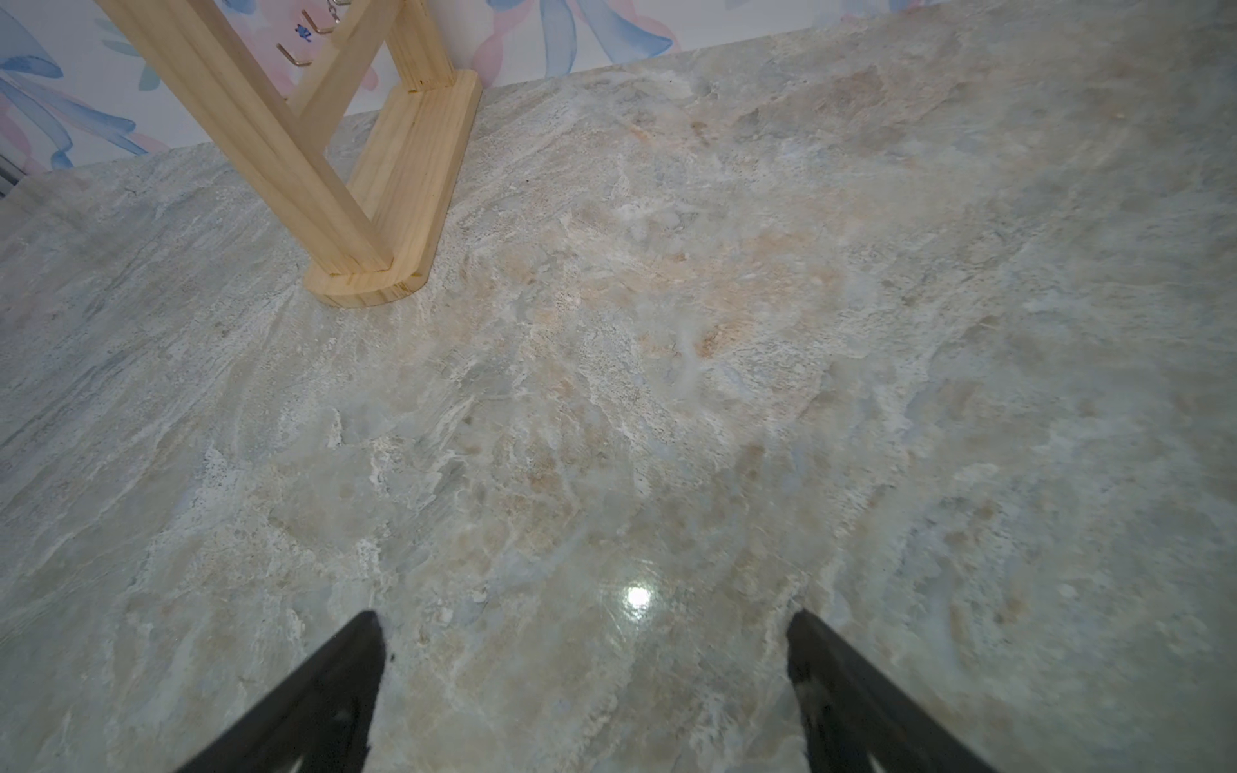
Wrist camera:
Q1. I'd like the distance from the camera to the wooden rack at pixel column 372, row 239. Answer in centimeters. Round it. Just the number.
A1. 28

